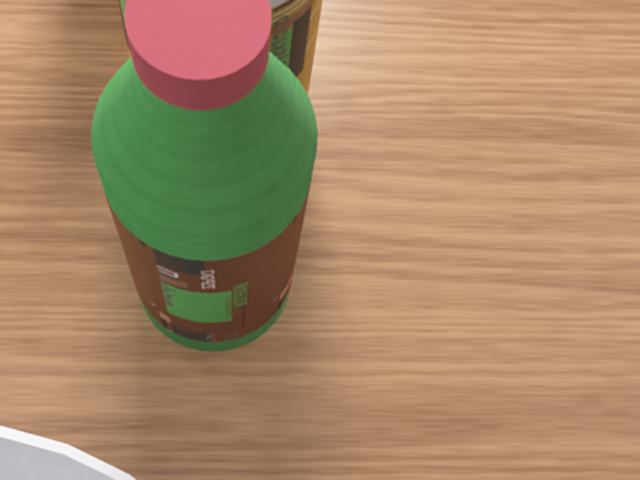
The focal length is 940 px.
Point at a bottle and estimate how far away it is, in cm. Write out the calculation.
Pixel: (206, 167)
Edge pixels: (99, 176), (311, 176)
Size in pixels = 311 - 99 = 212 px
Physical size ≈ 5.3 cm
Depth = focal length * physical size / size in pixels = 940 * 5.3 / 212 = 23.5 cm
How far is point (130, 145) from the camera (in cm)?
22.0
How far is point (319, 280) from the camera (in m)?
0.36
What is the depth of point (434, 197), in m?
0.38
